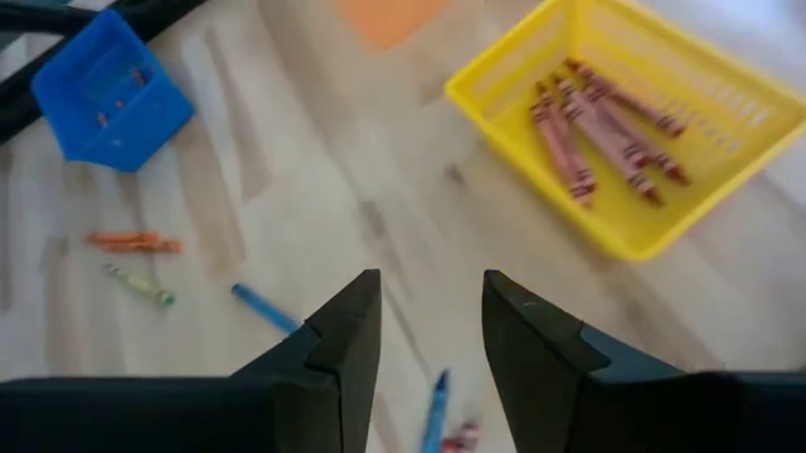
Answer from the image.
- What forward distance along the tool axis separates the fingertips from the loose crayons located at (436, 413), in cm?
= 9.0
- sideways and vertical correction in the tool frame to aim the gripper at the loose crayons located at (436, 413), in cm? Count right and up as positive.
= (1.0, -13.3)
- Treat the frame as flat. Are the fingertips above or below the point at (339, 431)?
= above
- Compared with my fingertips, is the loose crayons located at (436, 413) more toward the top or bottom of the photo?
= bottom
